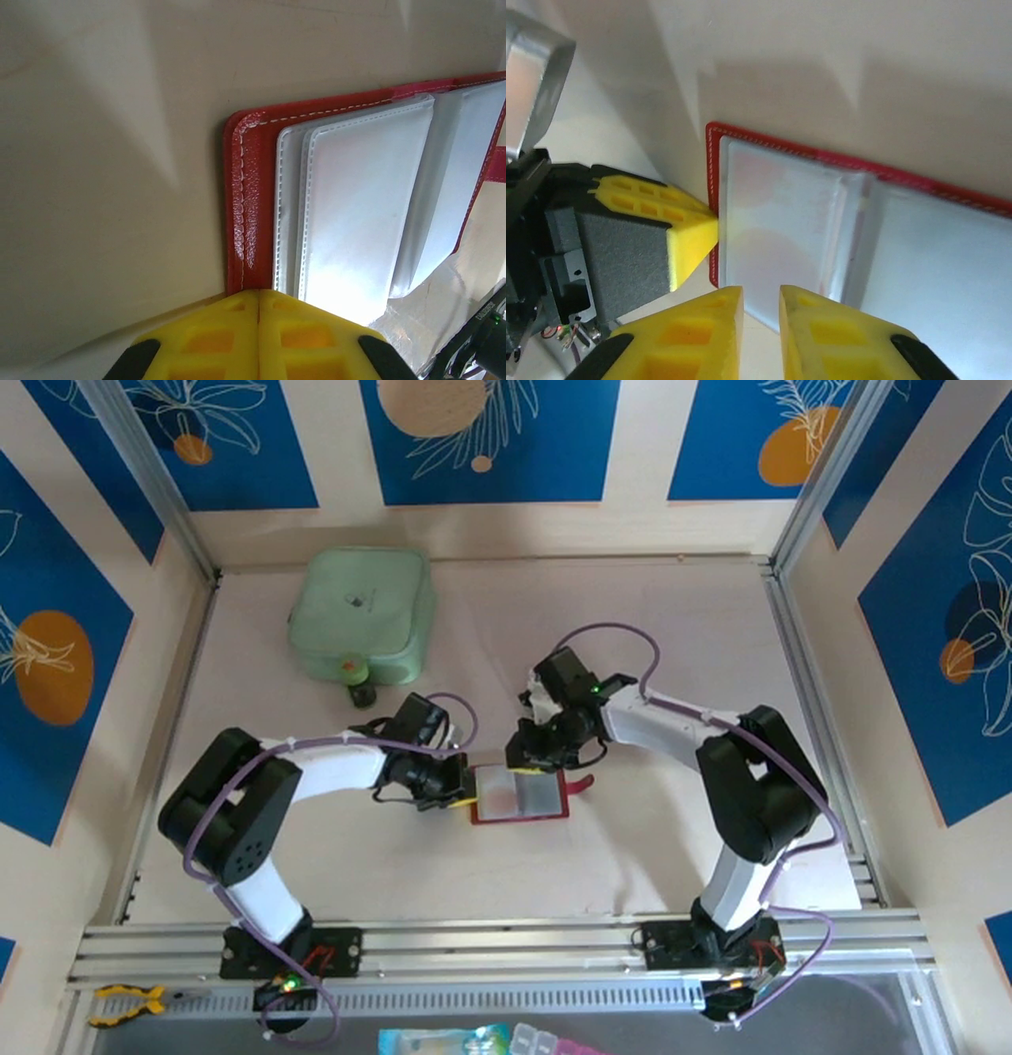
What is the distance between the camera and the pocket leaf @ <774, 230> in cm? Format: JSON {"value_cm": 13.5}
The gripper needs to line up with the pocket leaf @ <774, 230>; what side-to-side move does that take in cm? Format: JSON Positive means left. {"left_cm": -0.6}
